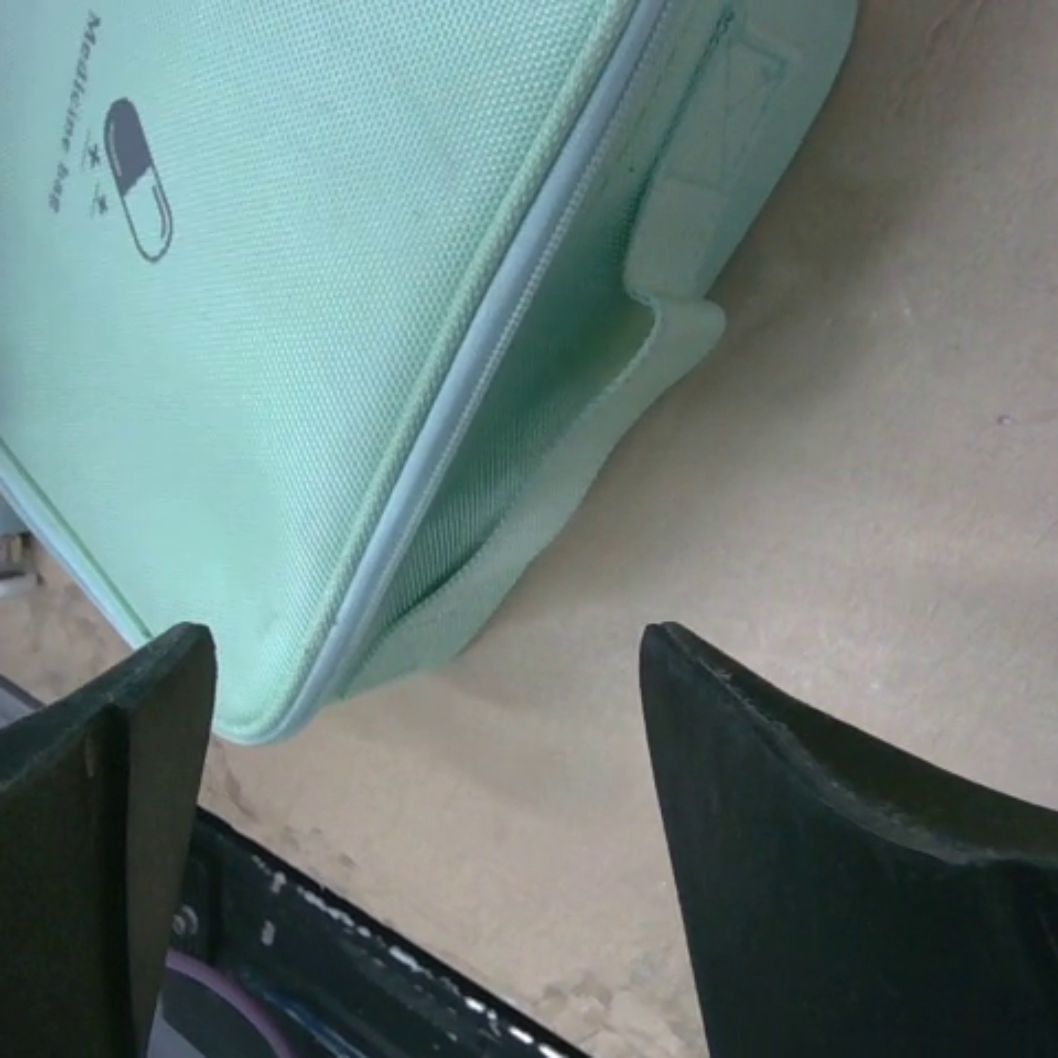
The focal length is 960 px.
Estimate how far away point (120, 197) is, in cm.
23.6
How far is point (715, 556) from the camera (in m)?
0.259
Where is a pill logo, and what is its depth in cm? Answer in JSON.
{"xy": [128, 153], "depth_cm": 23.1}
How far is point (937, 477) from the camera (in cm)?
21.9
